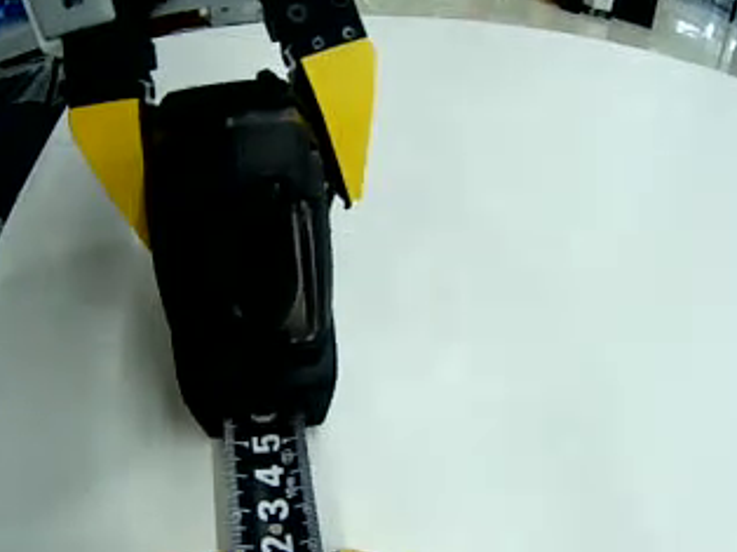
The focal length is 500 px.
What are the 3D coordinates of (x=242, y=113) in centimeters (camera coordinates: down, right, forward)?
(-4.0, -3.0, 11.5)

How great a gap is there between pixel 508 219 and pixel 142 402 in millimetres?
178

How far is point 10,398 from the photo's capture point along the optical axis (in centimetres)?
14.1

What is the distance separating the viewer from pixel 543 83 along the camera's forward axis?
0.369 m

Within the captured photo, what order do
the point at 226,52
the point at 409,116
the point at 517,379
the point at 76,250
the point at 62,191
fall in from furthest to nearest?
the point at 226,52 → the point at 409,116 → the point at 62,191 → the point at 76,250 → the point at 517,379

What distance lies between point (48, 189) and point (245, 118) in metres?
0.187

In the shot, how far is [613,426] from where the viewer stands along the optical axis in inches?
6.16

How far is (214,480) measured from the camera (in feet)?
0.433

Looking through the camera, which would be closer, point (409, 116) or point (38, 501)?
point (38, 501)

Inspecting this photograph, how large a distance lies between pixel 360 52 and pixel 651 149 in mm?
280

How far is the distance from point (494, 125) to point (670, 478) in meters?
0.227

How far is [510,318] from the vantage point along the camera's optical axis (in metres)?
0.187

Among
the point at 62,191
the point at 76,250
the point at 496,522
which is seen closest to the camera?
the point at 496,522

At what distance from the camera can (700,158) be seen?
324mm

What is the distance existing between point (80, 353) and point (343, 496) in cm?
10.8

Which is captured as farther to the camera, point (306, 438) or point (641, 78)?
point (641, 78)

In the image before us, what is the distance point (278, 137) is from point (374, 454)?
0.094 m

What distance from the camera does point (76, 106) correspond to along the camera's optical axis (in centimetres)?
11.5

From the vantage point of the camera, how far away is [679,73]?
1.607 ft

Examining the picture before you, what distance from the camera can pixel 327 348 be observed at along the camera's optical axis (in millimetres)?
131

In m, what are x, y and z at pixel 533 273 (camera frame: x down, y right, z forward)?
(-0.002, 0.071, 0.206)

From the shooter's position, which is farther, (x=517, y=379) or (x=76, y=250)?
(x=76, y=250)

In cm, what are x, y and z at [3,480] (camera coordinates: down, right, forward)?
(6.5, -11.7, 11.9)
